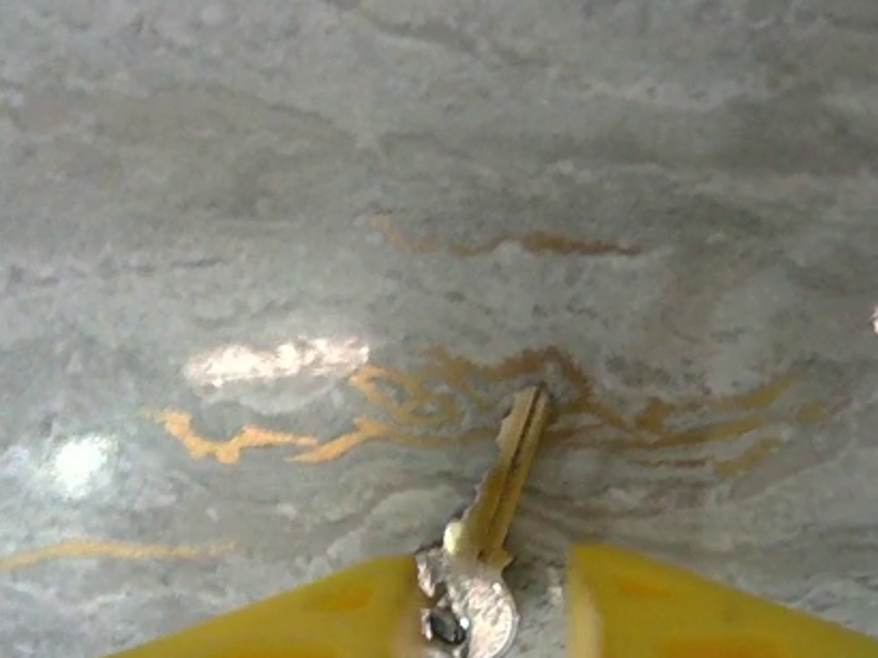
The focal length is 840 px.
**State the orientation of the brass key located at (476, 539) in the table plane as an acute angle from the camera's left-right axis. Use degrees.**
78

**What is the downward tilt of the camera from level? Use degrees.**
64

